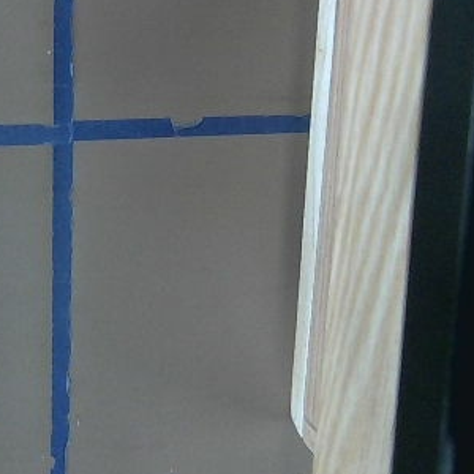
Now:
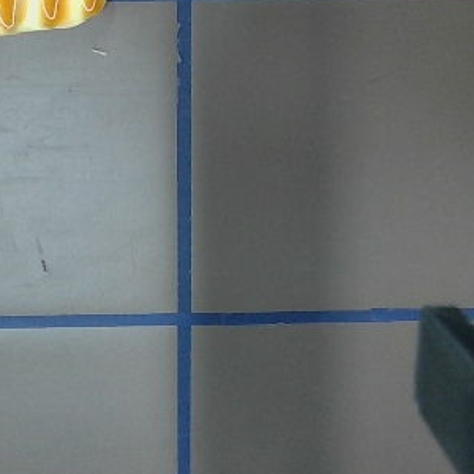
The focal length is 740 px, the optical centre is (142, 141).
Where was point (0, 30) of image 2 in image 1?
out of view
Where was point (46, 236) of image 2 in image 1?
out of view
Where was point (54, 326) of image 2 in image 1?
out of view
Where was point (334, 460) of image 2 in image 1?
out of view
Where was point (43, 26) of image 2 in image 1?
out of view
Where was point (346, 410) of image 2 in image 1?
out of view
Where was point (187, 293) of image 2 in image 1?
out of view
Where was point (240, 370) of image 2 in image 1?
out of view
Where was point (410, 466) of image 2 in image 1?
out of view
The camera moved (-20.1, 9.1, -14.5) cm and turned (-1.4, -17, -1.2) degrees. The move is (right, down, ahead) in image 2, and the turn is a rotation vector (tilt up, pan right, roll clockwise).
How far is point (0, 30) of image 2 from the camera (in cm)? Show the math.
In image 1: out of view, so can't triangulate
Depth: about 47.2 cm
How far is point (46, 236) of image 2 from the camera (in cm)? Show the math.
In image 1: out of view, so can't triangulate
Depth: about 53.4 cm
